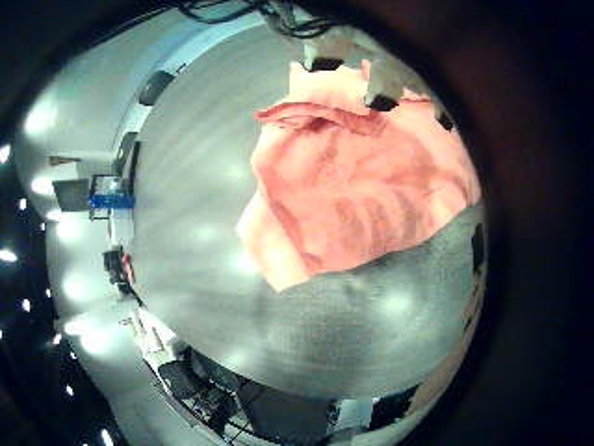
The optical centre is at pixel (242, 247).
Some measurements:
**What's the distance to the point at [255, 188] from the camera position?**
189 millimetres

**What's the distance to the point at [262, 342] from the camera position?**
213 millimetres

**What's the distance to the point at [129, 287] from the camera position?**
3418 millimetres

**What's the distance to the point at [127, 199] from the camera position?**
526 millimetres

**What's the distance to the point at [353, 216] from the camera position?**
90 millimetres

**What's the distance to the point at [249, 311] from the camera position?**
221 millimetres

